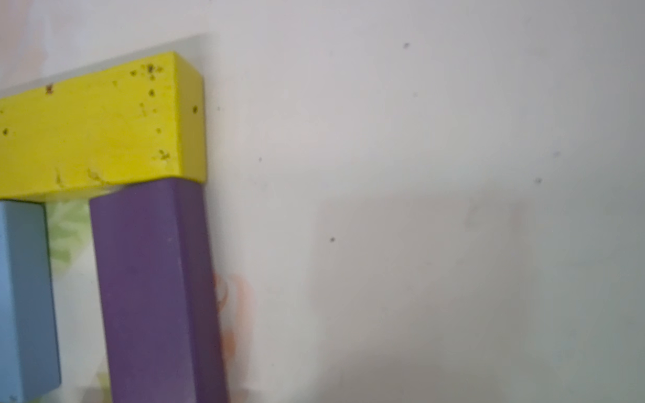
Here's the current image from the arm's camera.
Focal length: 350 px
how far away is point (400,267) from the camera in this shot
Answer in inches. 3.4 in
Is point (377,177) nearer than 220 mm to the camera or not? yes
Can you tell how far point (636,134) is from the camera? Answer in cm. 8.2 cm
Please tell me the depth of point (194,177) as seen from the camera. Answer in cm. 9.1 cm
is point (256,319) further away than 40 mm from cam yes
